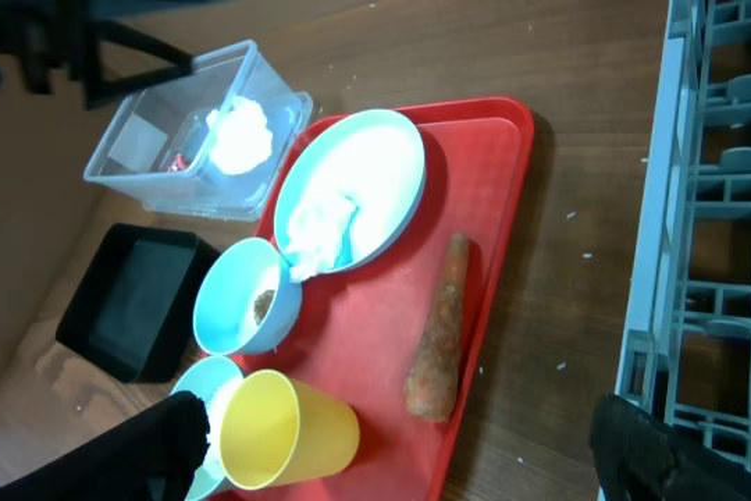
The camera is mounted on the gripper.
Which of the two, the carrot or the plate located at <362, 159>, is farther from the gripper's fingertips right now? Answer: The plate.
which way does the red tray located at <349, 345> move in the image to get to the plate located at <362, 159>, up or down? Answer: Up.
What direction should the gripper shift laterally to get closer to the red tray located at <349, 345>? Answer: Left.
